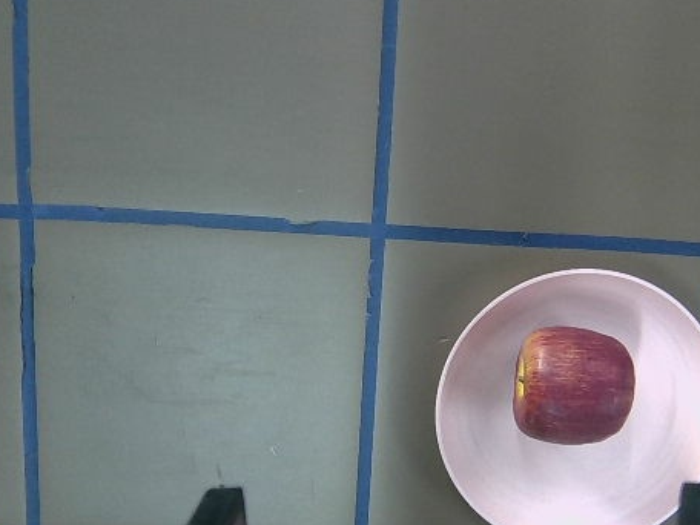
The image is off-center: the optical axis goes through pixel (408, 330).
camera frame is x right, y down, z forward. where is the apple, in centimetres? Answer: (9.9, 2.5, 42.7)
